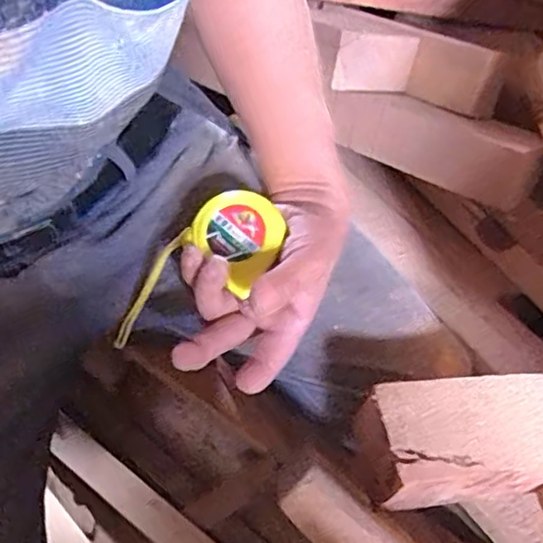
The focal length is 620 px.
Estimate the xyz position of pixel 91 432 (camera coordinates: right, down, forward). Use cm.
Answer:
(-21.0, 18.8, 72.3)

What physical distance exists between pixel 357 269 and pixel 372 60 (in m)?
0.287

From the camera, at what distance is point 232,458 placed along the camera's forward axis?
73.4 centimetres

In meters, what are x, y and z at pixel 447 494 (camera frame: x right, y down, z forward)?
(0.123, 0.156, 0.430)

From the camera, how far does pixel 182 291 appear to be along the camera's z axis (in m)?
0.502

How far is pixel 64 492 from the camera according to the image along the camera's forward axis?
672 millimetres

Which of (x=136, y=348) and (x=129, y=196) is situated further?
(x=136, y=348)

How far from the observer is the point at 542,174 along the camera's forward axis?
630mm

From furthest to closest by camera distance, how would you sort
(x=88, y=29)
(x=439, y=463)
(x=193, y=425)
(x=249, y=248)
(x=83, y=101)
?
(x=193, y=425), (x=249, y=248), (x=439, y=463), (x=83, y=101), (x=88, y=29)

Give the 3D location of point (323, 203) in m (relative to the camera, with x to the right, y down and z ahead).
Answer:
(0.039, -0.051, 0.462)

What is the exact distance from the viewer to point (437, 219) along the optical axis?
0.752 m

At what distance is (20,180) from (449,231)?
0.527 meters

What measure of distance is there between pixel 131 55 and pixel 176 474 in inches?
20.59

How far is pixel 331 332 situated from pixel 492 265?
310 millimetres

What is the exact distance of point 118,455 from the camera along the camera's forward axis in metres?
0.707

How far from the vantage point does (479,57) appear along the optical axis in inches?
25.66

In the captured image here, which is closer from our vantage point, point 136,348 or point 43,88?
point 43,88

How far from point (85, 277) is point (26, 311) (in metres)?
0.050

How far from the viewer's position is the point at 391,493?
0.410 meters

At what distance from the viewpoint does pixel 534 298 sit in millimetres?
669

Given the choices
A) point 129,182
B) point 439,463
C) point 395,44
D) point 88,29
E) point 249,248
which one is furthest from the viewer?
point 395,44

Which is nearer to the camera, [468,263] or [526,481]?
[526,481]

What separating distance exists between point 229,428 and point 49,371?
0.250m
